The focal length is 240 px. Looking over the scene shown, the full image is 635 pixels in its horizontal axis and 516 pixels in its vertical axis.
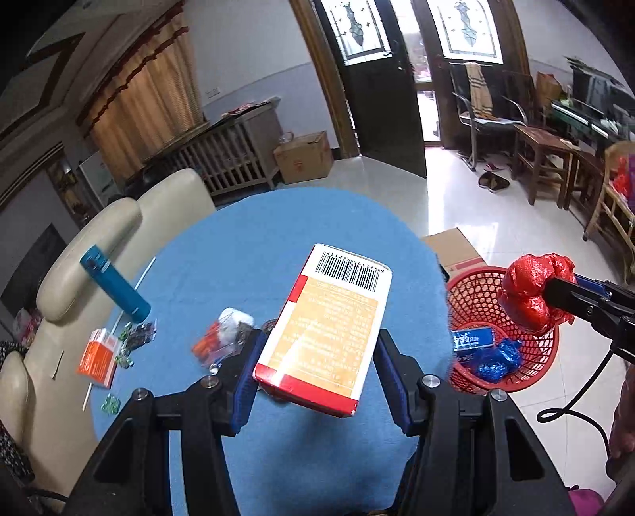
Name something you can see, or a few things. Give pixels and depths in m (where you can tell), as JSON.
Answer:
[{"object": "orange box", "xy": [97, 357]}, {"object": "blue cylinder", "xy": [115, 284], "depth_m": 0.410}, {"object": "blue-covered table", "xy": [258, 238], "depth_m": 0.557}, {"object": "red mesh basket", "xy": [476, 294]}, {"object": "cream sofa", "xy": [119, 222], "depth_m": 0.596}]

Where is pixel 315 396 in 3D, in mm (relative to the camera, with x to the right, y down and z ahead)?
(-1, 47, 85)

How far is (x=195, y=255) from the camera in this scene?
0.605 metres

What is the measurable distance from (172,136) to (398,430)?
3.517 meters

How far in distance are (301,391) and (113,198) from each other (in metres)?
4.473

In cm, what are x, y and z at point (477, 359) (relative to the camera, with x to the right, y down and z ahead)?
(28.2, 15.3, 34.2)

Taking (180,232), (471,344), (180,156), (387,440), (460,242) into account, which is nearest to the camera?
(387,440)

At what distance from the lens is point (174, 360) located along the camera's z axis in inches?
14.45

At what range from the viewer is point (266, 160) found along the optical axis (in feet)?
6.527

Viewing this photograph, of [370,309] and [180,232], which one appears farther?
[180,232]

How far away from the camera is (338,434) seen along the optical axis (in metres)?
0.227

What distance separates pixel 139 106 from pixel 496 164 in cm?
420.3

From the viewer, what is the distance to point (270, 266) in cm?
47.0

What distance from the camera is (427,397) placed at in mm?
69

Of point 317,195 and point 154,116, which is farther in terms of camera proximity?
point 154,116

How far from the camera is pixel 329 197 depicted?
597 millimetres

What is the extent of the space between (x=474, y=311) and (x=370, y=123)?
2.089 meters

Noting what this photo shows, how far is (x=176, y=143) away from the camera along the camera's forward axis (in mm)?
1817
